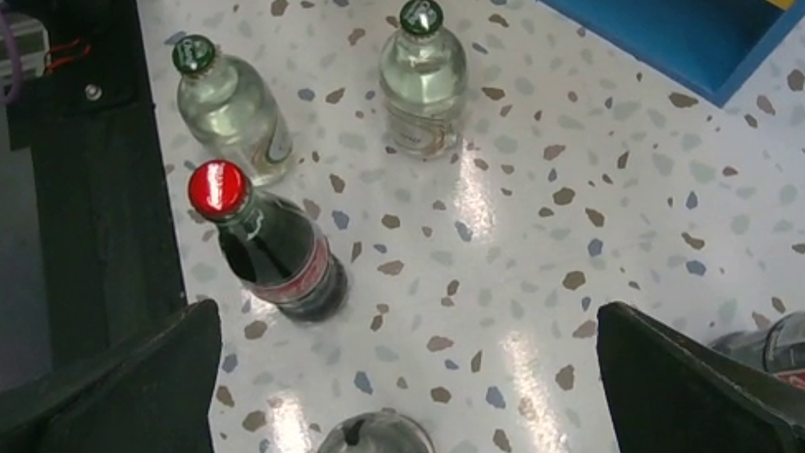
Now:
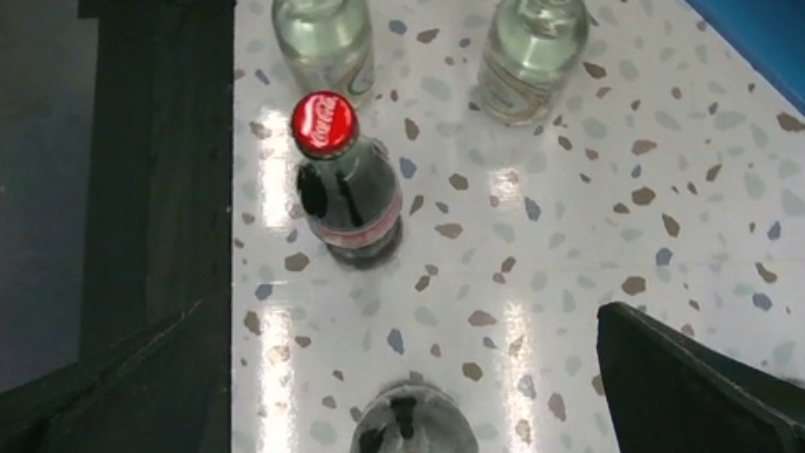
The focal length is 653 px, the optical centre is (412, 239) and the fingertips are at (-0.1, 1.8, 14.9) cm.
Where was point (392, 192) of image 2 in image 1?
[311, 239]
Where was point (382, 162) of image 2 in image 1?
[291, 213]
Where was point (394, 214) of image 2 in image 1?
[322, 260]
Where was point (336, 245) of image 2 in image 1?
[279, 302]
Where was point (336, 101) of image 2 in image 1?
[224, 167]
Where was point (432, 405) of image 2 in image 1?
[386, 425]
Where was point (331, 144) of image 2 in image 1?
[227, 204]
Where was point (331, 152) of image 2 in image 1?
[230, 212]
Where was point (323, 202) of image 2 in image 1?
[248, 262]
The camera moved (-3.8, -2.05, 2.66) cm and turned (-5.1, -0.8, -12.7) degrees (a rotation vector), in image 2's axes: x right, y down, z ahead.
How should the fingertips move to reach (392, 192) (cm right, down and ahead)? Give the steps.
In image 1: (311, 239)
Lens distortion: small
Without the rotation = (311, 239) rotated by (5.1, 0.8, 12.7) degrees = (329, 160)
Disparity in x = 329 - 392 = -63 px
Pixels from centre = 329 - 412 = -83 px
Depth = (focal length × move right - pixels from centre × move ahead) / disparity = (653 × (-3.8) - (-83) × 2.66) / (-63) = (-2481.4 - (-220.78)) / (-63) = -2260.62 / (-63) = 35.9 cm
Right of the camera = (x - centre x) × depth / focal length = (392 - 412) × 35.9 / 653 = -1.1 cm
Down from the camera = (y - centre y) × depth / focal length = (192 - 239) × 35.9 / 653 = -2.6 cm
From the fingertips = (right, down, depth) - fingertips = (-1.1, -2.6, 35.9) - (-0.1, 1.8, 14.9) = (-1.0, -4.4, 21.0) cm
Would closing now pinch that exact spot? no
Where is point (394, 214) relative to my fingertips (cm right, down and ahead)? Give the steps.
In image 1: (322, 260)
Lens distortion: small
Without the rotation = (322, 260) rotated by (5.1, 0.8, 12.7) degrees = (335, 183)
Disparity in x = 335 - 394 = -59 px
Pixels from centre = 335 - 412 = -77 px
Depth = (focal length × move right - pixels from centre × move ahead) / disparity = (653 × (-3.8) - (-77) × 2.66) / (-59) = (-2481.4 - (-204.82)) / (-59) = -2276.58 / (-59) = 38.6 cm
Right of the camera = (x - centre x) × depth / focal length = (394 - 412) × 38.6 / 653 = -1.1 cm
Down from the camera = (y - centre y) × depth / focal length = (214 - 239) × 38.6 / 653 = -1.5 cm
From the fingertips = (right, down, depth) - fingertips = (-1.1, -1.5, 38.6) - (-0.1, 1.8, 14.9) = (-1.0, -3.3, 23.7) cm
Would closing now pinch that exact spot? no
